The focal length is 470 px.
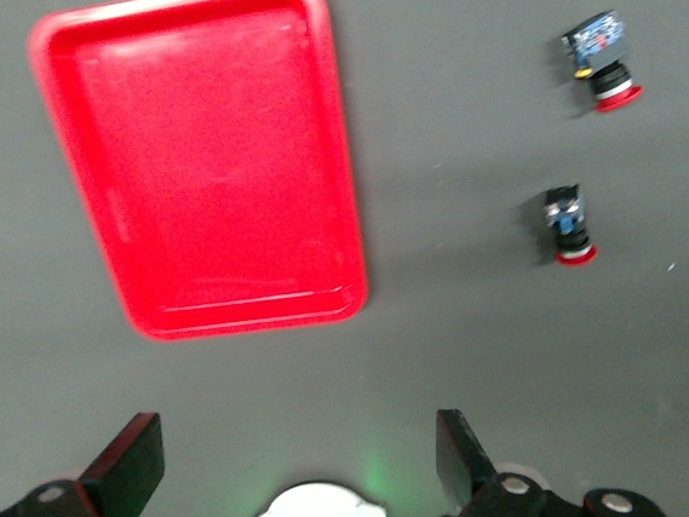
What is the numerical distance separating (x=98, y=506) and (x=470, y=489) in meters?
0.090

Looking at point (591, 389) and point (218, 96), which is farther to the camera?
point (591, 389)

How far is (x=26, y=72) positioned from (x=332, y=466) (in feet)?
1.884

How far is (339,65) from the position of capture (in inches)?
17.19

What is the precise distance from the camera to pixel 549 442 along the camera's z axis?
0.604m

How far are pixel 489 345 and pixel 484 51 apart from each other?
12.44 inches

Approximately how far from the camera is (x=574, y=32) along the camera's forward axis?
41.3 cm

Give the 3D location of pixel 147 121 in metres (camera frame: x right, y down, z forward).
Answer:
(-0.194, -0.134, 0.455)

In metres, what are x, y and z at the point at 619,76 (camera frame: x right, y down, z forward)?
(0.239, -0.158, 0.413)

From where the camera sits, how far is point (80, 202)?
0.488 metres

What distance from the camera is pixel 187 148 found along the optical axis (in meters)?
0.465

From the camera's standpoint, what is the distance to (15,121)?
45.6 cm

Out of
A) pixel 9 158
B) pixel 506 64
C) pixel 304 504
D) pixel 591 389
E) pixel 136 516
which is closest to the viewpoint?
pixel 136 516

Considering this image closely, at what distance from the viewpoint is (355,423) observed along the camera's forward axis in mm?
597

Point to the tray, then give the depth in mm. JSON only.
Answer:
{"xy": [206, 149], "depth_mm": 465}

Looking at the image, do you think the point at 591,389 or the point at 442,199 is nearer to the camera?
the point at 442,199

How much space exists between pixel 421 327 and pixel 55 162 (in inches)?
16.97

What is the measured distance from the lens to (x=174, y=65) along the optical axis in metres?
0.435
